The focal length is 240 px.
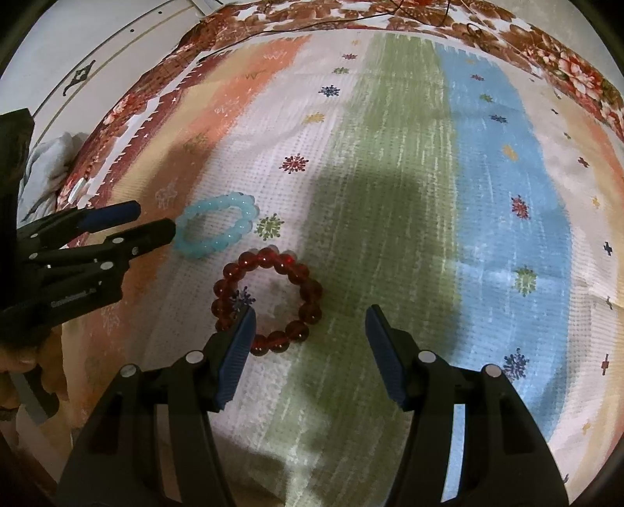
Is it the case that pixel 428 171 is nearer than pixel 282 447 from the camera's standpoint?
No

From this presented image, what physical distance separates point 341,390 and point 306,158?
0.172m

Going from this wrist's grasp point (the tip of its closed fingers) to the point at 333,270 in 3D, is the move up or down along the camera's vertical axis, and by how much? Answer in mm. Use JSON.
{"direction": "up", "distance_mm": 26}

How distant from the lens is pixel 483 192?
14.6cm

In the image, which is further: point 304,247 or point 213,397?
point 304,247

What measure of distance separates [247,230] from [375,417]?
15.1 cm

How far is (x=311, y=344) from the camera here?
133 millimetres

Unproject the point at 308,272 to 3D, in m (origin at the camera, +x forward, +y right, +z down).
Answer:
(0.147, -0.002, 0.012)

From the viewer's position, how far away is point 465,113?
180 millimetres

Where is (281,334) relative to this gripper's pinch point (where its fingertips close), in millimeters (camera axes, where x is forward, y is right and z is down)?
(4, -19, 11)

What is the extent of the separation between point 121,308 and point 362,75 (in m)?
0.359

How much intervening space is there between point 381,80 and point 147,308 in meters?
0.335

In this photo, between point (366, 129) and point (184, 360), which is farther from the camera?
point (366, 129)

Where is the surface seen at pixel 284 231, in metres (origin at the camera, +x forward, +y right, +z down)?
(0.166, -0.019, -0.015)

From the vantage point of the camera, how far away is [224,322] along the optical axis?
0.144m

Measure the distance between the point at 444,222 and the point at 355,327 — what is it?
0.302 ft

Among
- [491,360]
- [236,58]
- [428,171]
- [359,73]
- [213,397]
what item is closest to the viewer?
[213,397]

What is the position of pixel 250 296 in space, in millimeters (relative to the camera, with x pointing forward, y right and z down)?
(152, -40, 29)

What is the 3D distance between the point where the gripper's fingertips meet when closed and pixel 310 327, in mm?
11

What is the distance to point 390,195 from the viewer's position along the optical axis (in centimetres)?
16.1

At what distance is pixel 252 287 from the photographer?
155 mm

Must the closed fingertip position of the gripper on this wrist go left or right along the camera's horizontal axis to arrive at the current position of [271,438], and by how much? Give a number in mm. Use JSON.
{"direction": "left", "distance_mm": 26}

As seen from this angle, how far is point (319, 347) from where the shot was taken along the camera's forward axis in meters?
0.132

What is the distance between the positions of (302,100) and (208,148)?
0.373 feet

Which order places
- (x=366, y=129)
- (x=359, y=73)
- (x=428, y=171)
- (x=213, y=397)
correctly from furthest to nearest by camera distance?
(x=359, y=73) → (x=366, y=129) → (x=428, y=171) → (x=213, y=397)

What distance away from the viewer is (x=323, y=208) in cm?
16.7

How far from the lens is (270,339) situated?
0.133m
